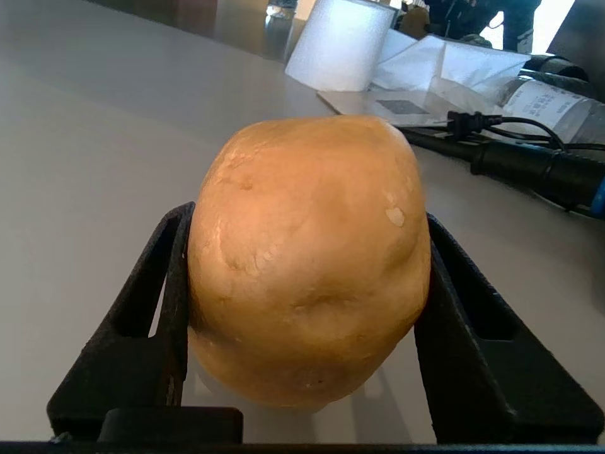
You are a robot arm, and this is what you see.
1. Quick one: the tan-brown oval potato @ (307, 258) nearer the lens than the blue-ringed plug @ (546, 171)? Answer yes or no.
yes
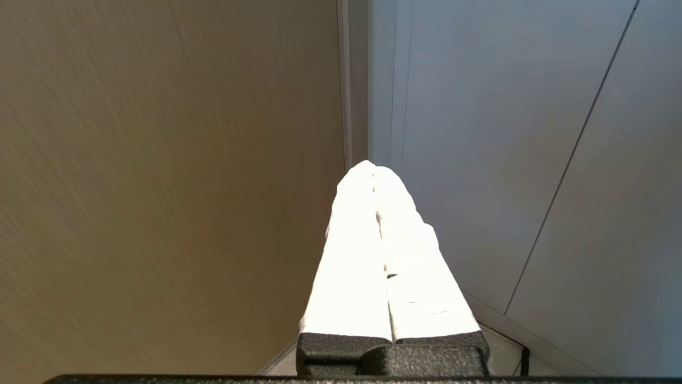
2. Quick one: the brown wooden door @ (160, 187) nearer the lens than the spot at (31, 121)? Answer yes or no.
no
